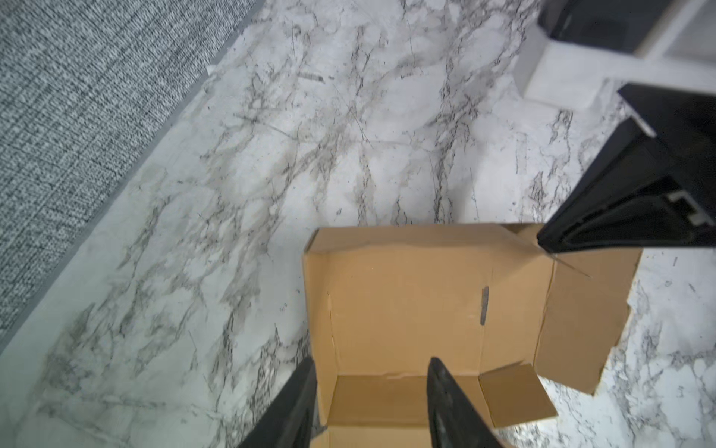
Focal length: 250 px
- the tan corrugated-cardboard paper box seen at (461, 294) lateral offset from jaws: Right 88mm
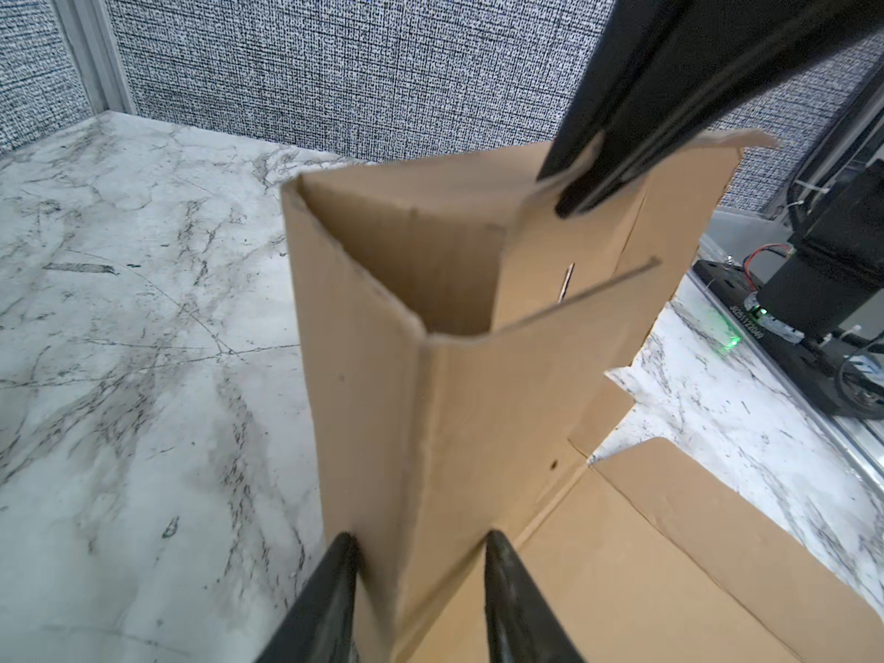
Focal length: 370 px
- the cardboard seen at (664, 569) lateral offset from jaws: Right 124mm
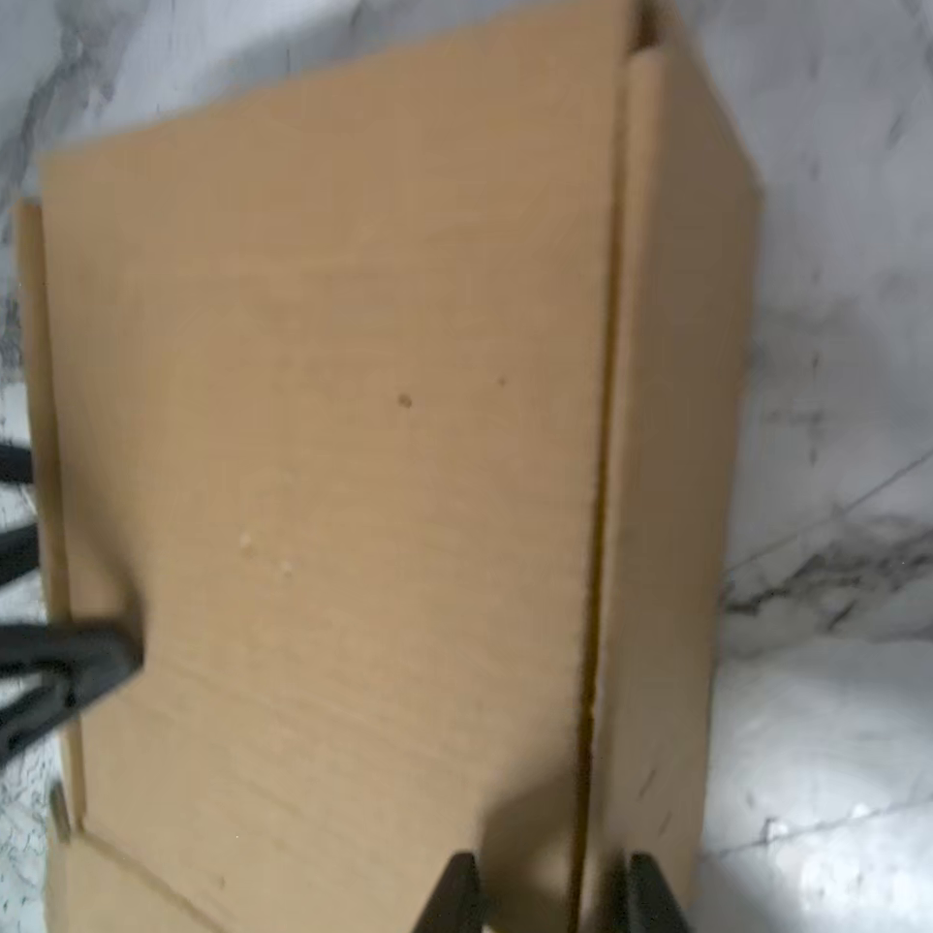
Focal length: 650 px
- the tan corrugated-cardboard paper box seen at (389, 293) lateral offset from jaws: Left 25mm
